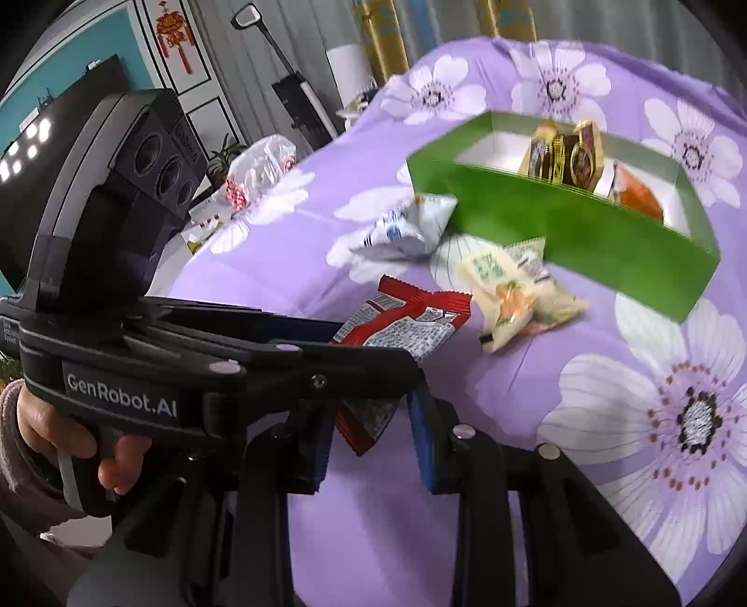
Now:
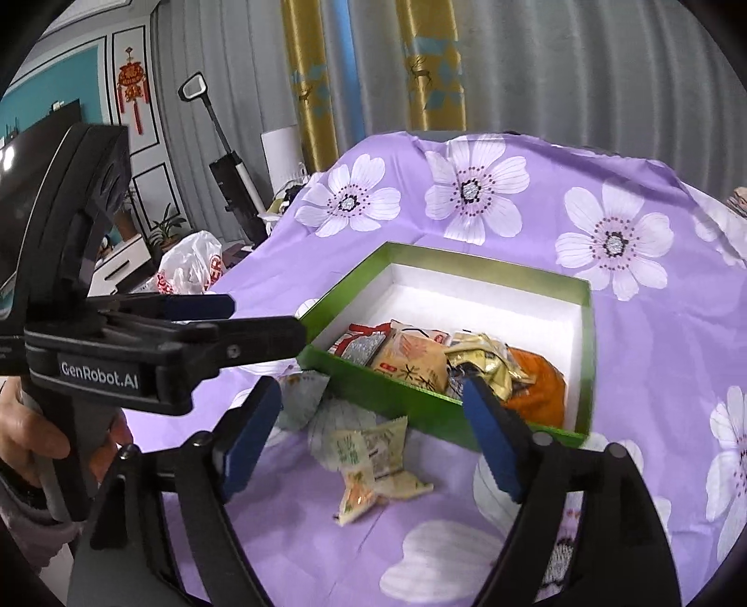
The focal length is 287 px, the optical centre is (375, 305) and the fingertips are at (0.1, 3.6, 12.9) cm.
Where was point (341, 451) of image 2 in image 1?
[481, 269]
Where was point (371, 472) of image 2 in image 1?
[526, 278]
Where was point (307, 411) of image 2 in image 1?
[431, 239]
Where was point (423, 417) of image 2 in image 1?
[560, 239]
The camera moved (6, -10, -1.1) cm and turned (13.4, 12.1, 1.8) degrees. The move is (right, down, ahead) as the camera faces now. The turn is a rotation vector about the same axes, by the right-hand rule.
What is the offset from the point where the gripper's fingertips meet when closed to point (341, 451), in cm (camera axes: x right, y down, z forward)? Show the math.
Match in image 1: (481, 269)
Lens distortion: too large to triangulate
Depth by eye ≈ 21.1 cm
Right of the camera ≈ -2.7 cm
Down from the camera ≈ 11.9 cm
From the fingertips = (right, down, depth) - fingertips = (-2.7, 11.9, 21.1) - (0.1, 3.6, 12.9) = (-2.8, 8.3, 8.2) cm
Would closing now pinch that exact spot? no
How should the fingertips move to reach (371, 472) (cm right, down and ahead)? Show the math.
Match in image 1: (526, 278)
Lens distortion: too large to triangulate
Depth by eye ≈ 17.9 cm
Right of the camera ≈ -0.3 cm
Down from the camera ≈ 11.9 cm
From the fingertips = (right, down, depth) - fingertips = (-0.3, 11.9, 17.9) - (0.1, 3.6, 12.9) = (-0.4, 8.3, 5.0) cm
Would closing now pinch that exact spot? no
